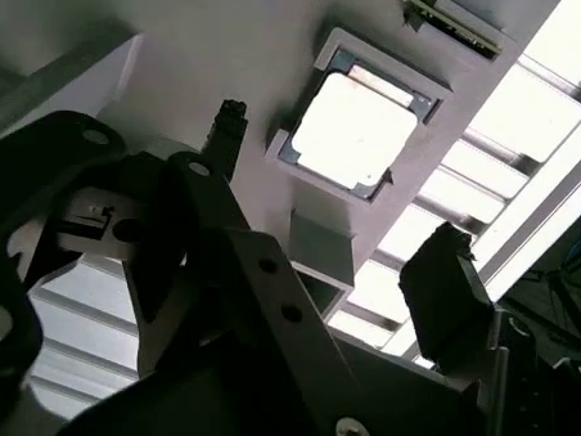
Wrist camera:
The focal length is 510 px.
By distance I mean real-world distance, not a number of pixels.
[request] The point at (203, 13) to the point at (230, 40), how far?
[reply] The point at (203, 13) and the point at (230, 40) sit about 0.6 inches from each other.
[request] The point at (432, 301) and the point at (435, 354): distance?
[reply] distance from the point at (432, 301) to the point at (435, 354) is roughly 0.6 inches
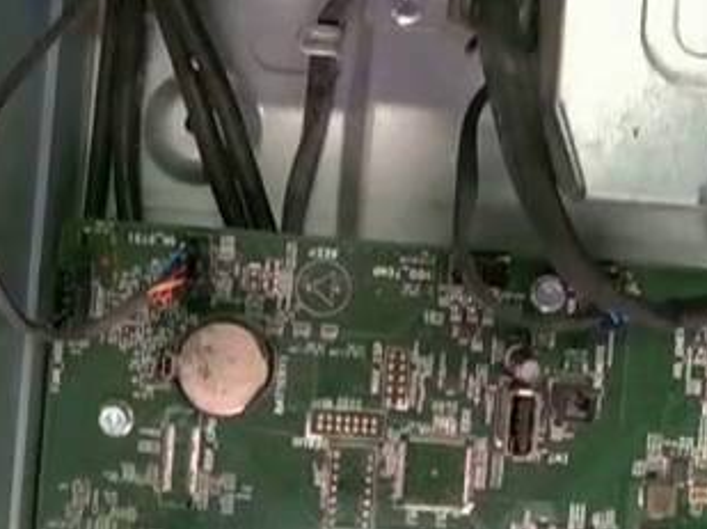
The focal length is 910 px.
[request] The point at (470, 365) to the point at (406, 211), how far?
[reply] The point at (470, 365) and the point at (406, 211) sit about 1.6 inches from each other.
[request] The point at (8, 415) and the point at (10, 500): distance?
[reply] distance from the point at (8, 415) to the point at (10, 500) is roughly 0.8 inches
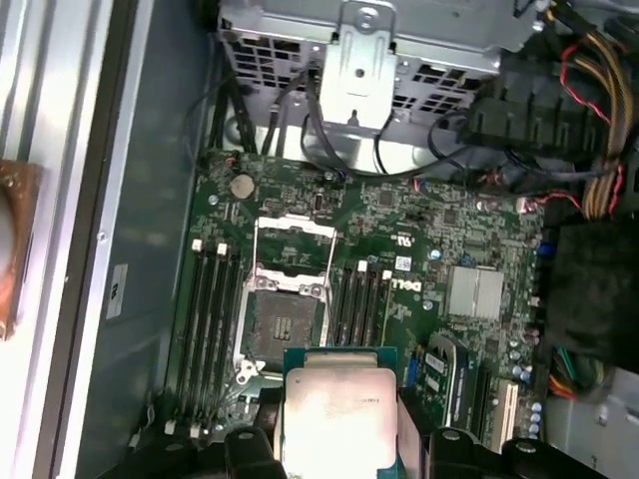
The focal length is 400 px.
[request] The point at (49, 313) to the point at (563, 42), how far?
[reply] The point at (49, 313) and the point at (563, 42) sit about 17.9 inches from each other.
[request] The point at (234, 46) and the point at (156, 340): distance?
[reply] distance from the point at (234, 46) to the point at (156, 340) is roughly 8.9 inches
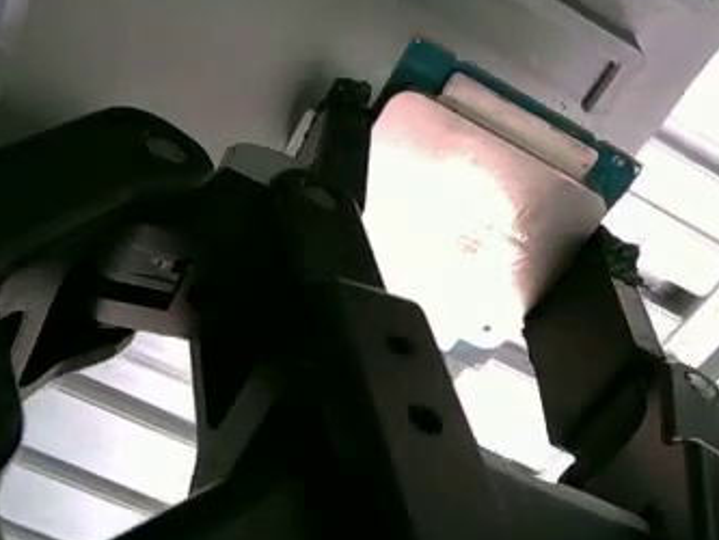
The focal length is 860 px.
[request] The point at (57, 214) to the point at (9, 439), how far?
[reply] The point at (57, 214) and the point at (9, 439) sit about 1.2 inches from each other.
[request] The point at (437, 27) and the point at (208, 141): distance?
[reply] distance from the point at (437, 27) to the point at (208, 141) is roughly 2.5 inches
